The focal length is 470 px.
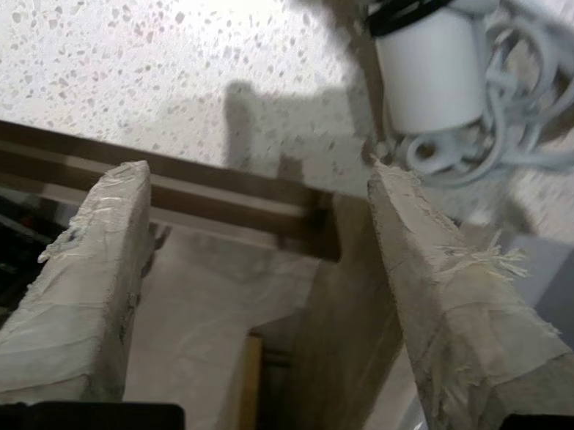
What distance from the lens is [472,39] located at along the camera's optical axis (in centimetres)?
16.2

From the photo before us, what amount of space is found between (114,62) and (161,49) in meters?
0.025

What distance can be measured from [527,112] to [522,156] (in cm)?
1.7

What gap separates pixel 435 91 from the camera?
6.46 inches

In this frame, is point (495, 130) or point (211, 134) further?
point (211, 134)

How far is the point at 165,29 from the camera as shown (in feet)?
0.705

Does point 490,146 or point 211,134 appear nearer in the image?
point 490,146

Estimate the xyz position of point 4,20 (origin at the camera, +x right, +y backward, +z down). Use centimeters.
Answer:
(-14.1, -21.4, -9.8)

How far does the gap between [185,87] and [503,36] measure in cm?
13.7

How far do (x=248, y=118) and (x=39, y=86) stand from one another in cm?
11.2

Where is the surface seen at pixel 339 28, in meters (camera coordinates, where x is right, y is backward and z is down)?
(0.023, -0.213, -0.084)

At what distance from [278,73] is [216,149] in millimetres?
50

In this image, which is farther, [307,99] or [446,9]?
[307,99]

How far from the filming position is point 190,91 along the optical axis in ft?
0.746

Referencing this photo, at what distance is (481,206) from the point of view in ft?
0.816

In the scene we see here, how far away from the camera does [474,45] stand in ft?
0.536

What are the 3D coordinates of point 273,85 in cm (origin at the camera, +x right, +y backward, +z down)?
(-0.7, -22.5, -6.2)

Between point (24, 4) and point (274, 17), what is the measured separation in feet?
0.403

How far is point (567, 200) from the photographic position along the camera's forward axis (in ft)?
0.805

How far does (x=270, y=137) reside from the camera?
23.6 cm

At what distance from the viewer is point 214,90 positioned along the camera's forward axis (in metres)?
0.227
